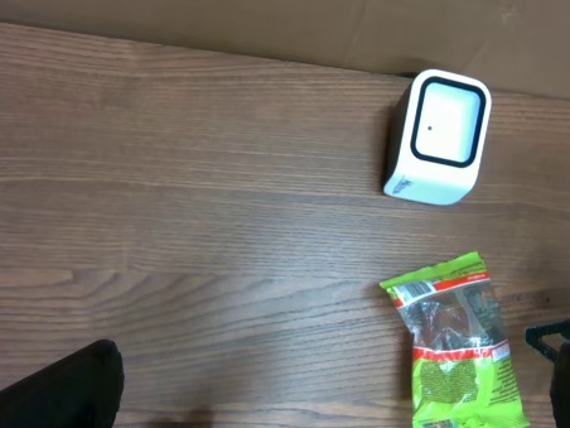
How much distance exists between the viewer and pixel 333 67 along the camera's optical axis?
49.4cm

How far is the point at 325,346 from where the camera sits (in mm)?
409

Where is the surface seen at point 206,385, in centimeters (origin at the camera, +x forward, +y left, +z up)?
(39.1, 7.3, -16.1)

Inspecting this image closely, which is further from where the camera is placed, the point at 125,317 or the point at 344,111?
the point at 344,111

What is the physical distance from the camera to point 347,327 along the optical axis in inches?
16.37

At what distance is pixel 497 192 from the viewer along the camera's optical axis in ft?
1.55

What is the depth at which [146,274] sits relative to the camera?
411mm

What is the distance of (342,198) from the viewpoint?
1.478 feet

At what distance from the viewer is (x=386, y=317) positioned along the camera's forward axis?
1.385ft

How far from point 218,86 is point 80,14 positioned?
0.15 metres

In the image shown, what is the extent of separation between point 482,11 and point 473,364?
351 mm

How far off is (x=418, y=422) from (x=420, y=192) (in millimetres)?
229

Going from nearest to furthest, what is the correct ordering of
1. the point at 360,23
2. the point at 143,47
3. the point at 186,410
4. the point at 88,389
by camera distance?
the point at 88,389 < the point at 186,410 < the point at 360,23 < the point at 143,47

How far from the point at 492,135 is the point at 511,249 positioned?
0.14 meters

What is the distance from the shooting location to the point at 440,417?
14.39 inches

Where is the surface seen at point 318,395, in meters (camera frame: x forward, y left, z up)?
(0.397, -0.033, -0.178)

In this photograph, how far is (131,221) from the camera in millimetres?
422

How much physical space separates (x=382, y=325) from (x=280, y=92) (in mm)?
282

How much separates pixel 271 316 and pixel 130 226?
0.17m

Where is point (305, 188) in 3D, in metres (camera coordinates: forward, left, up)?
(0.449, -0.024, 0.027)

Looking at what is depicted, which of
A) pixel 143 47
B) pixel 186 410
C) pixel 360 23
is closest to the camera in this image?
pixel 186 410

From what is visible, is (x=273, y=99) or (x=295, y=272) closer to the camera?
(x=295, y=272)

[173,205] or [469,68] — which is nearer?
[173,205]
